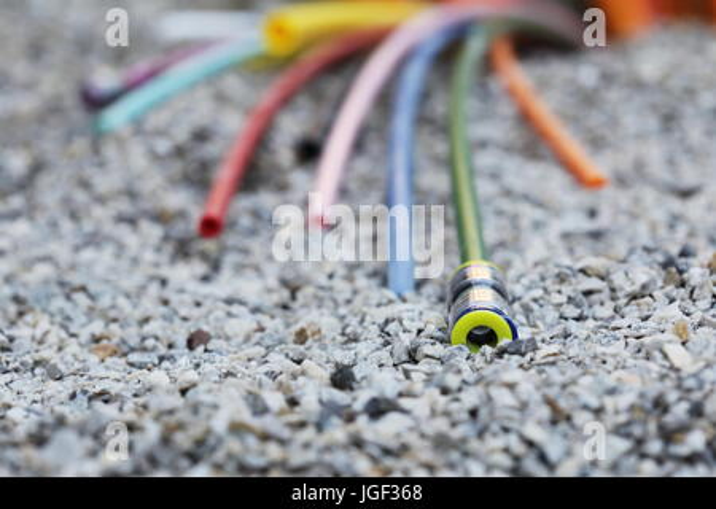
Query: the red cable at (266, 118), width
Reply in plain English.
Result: I'd estimate 0.7 centimeters.
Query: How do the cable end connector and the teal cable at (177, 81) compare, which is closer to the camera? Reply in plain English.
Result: The cable end connector sits closer.
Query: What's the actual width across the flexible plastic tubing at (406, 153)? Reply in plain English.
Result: Probably around 0.7 centimeters.
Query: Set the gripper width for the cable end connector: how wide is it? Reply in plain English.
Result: Roughly 1.5 centimeters.
